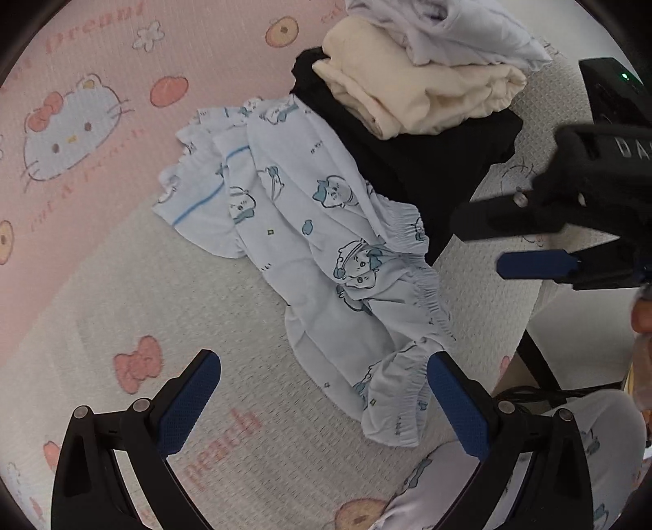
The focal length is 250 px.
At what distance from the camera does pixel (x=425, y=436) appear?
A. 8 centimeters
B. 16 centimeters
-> B
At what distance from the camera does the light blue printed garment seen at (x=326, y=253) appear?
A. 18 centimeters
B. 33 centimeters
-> A
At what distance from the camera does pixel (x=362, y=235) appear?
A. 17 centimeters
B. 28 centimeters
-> A
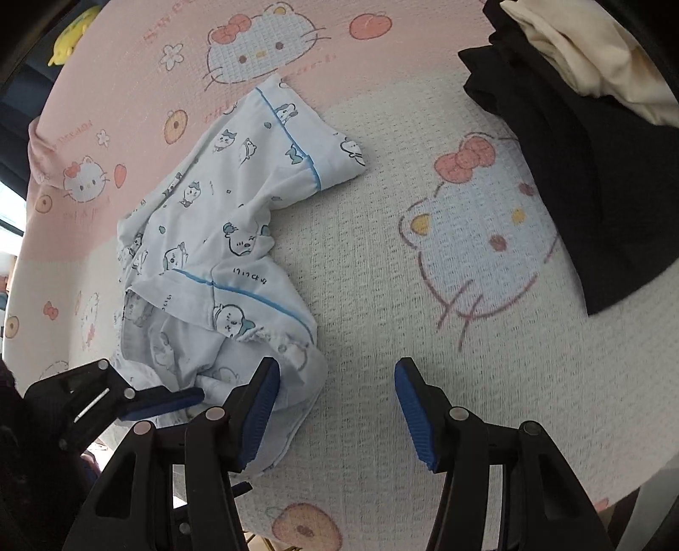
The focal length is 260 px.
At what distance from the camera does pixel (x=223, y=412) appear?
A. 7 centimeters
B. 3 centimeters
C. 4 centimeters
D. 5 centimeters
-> A
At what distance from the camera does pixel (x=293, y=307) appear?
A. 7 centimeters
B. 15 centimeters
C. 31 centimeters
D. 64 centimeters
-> B
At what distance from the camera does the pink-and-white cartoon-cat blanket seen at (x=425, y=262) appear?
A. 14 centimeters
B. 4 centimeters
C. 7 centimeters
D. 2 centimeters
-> A
